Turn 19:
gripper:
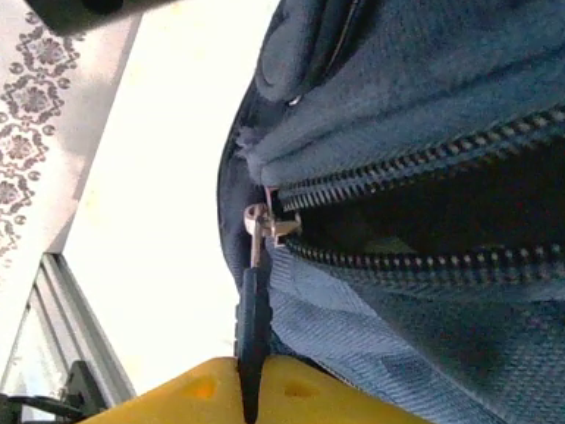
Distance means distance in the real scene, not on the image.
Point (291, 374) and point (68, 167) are 67.4 cm apart.
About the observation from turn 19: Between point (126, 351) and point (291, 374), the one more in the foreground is point (291, 374).
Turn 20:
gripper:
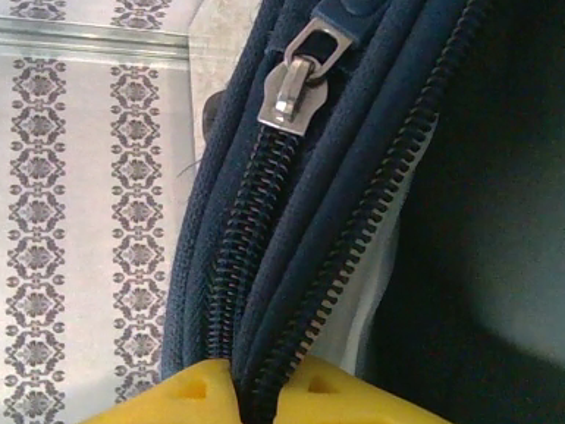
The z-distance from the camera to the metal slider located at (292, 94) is 8.9 cm.
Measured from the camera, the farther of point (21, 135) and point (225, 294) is point (21, 135).
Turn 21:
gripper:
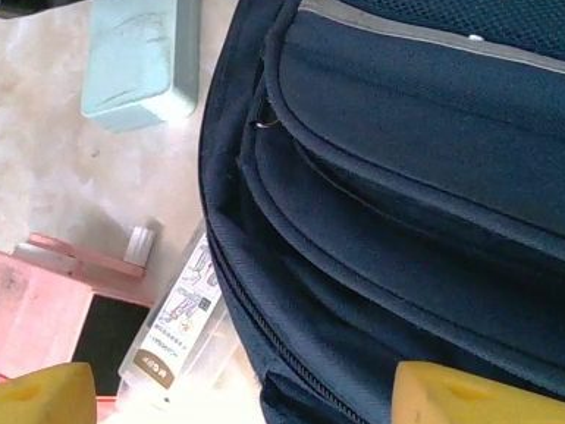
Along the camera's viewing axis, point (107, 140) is 33.7 cm out.
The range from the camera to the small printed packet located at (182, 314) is 26.5 cm.
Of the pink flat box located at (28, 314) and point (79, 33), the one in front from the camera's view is the pink flat box located at (28, 314).
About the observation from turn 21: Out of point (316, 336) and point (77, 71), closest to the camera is point (316, 336).
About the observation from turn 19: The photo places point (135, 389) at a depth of 46.6 cm.
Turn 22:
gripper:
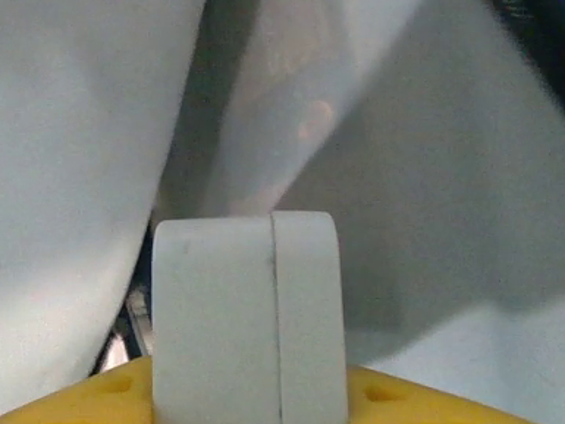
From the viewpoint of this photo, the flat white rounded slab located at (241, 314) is 7.7 cm away.
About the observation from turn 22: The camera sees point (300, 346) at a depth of 7.5 cm.
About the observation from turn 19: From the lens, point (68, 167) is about 70.0 cm away.
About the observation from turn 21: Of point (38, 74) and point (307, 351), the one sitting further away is point (38, 74).
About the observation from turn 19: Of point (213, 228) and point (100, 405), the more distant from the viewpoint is point (100, 405).
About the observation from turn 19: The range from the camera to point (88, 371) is 54.0 cm.
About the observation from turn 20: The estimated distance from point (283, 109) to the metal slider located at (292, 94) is 0.3 cm.
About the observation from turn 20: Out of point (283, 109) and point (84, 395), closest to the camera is point (283, 109).
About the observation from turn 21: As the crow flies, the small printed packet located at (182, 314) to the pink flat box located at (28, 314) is 6.9 cm.
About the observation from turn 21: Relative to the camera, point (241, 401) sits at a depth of 26.4 cm.
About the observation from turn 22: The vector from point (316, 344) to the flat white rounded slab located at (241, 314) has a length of 1.0 cm.
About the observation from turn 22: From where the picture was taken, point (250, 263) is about 7.8 cm away.
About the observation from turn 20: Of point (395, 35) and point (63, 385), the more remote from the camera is point (63, 385).
